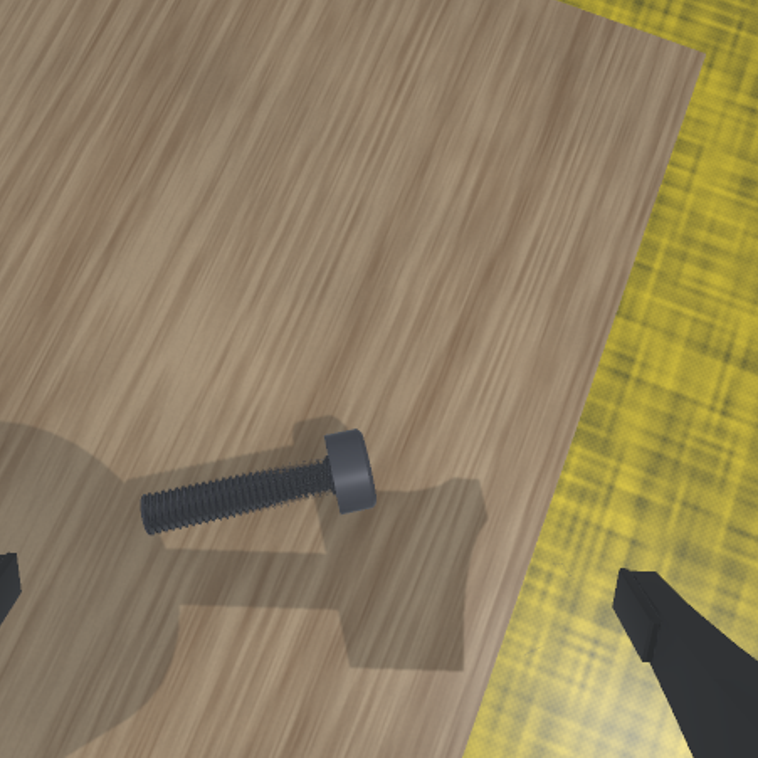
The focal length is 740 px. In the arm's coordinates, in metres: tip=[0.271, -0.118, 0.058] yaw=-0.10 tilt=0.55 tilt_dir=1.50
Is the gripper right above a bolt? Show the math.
Bolt: pixel (269, 488)
Spot straight below the gripper: (322, 563)
Gap right in the image ≈ -0.013 m
Gap up in the image ≈ 0.018 m
Image right, in the arm's axes = (cos(yaw), sin(yaw)) = (cos(-0.10), sin(-0.10)) = (0.995, -0.100)
Image up, in the arm's axes = (-sin(yaw), cos(yaw)) = (0.100, 0.995)
Move = gap right · image right + gap up · image up = -0.013 · (0.995, -0.100) + 0.018 · (0.100, 0.995) = (-0.011, 0.019) m
New position = tip + move = (0.271, -0.118) + (-0.011, 0.019) = (0.260, -0.099) m
Distance to move = √((-0.011)² + 0.019²) = 0.022 m
Lined up (within 0.02 m)? 0.022 ≥ 0.02, so no
